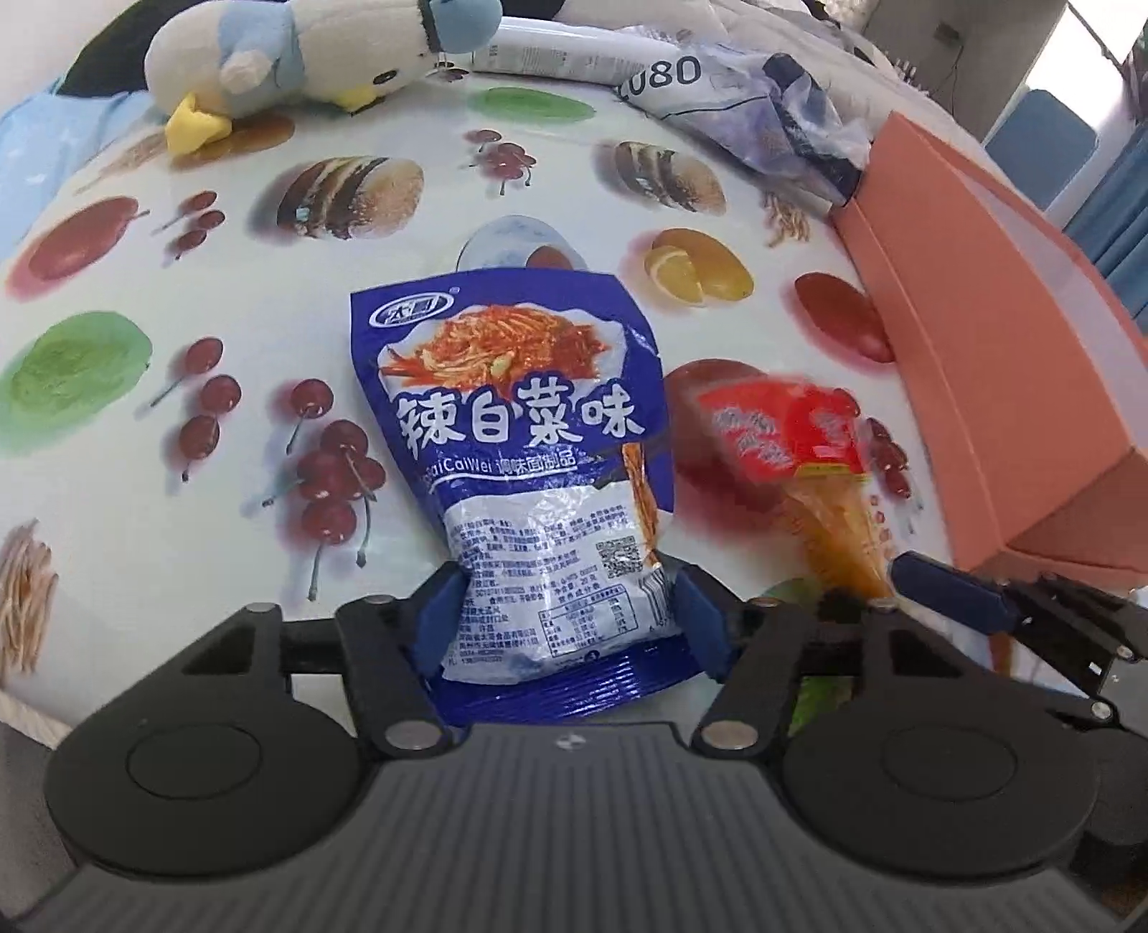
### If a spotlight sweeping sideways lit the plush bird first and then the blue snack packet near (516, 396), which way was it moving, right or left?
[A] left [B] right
B

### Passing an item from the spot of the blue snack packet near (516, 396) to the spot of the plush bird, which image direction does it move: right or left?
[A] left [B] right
A

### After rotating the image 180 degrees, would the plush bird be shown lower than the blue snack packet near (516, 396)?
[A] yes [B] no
A

